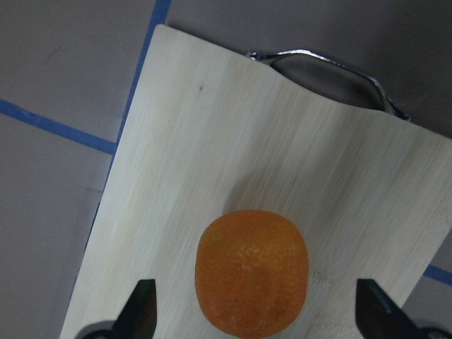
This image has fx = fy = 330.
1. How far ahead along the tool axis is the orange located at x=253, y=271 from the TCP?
~0.7 in
